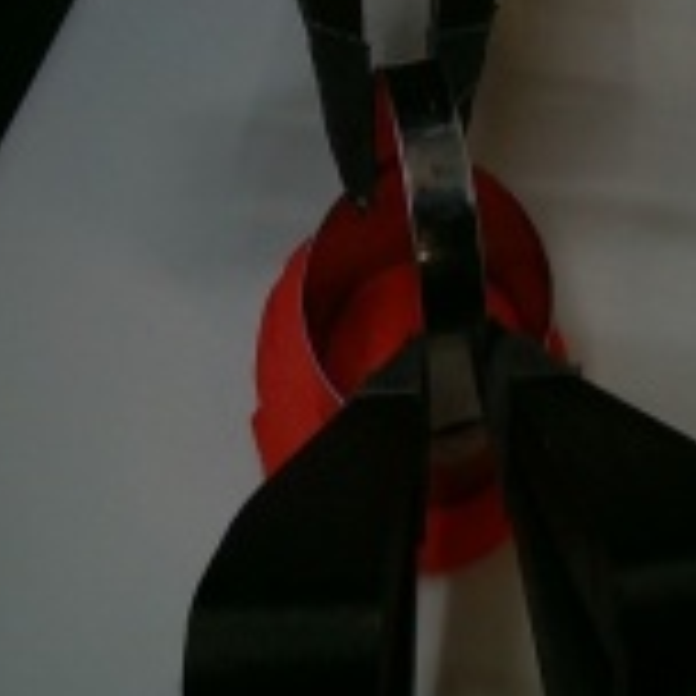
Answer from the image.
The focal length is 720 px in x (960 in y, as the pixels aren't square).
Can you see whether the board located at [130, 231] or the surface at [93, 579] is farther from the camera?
The board located at [130, 231].

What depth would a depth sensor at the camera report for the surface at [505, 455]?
About 0.122 m.

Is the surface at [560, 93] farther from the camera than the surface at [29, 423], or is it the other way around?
The surface at [560, 93].

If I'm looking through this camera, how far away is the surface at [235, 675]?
About 0.074 m.

